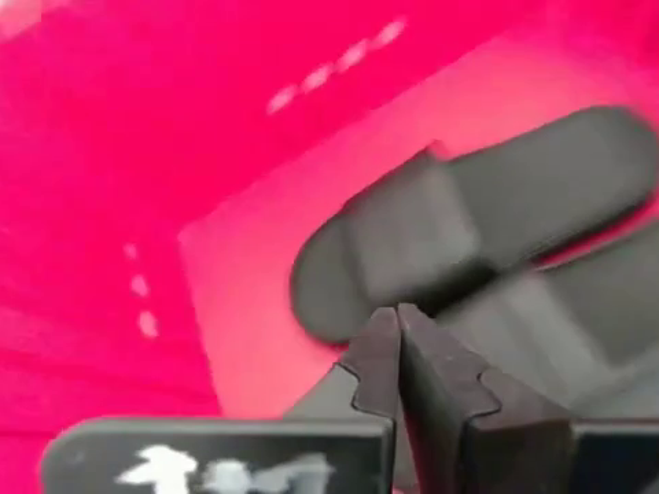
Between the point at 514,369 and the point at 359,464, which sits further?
the point at 514,369

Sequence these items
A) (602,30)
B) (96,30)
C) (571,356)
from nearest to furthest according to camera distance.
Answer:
(571,356), (96,30), (602,30)

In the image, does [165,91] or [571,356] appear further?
[165,91]

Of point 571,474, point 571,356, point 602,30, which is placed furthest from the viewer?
point 602,30

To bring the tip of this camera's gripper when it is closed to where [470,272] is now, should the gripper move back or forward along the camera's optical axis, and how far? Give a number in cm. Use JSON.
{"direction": "forward", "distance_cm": 13.4}

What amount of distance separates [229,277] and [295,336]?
7.7 centimetres

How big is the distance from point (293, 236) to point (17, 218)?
0.176 meters

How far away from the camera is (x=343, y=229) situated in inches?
11.96

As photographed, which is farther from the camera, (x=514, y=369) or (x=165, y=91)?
(x=165, y=91)

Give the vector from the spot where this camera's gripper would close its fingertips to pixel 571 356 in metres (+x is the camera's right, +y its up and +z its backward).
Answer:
(0.093, -0.030, -0.085)

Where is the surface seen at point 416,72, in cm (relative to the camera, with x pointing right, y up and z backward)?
(7.2, 14.5, -36.4)

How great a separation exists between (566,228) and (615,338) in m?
0.068

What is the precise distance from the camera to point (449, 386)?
0.065 m

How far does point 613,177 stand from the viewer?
0.253 m

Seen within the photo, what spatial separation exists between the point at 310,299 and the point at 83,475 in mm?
266

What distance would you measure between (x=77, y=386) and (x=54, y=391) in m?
0.013

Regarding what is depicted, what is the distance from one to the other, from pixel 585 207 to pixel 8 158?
0.331m

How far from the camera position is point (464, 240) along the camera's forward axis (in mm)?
243

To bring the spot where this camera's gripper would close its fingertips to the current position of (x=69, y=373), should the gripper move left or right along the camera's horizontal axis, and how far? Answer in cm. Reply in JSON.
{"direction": "left", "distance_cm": 13.6}

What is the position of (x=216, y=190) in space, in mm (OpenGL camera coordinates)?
(-93, 47, -372)

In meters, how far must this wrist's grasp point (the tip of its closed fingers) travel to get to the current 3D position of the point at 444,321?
0.136

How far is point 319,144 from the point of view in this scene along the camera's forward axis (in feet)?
1.245

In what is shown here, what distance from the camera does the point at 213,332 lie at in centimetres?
33.4

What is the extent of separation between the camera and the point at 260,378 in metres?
0.308

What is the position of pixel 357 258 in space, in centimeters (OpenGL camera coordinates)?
(1.8, -0.7, -28.4)

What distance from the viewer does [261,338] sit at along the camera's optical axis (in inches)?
12.63

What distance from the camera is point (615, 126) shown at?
0.266 meters
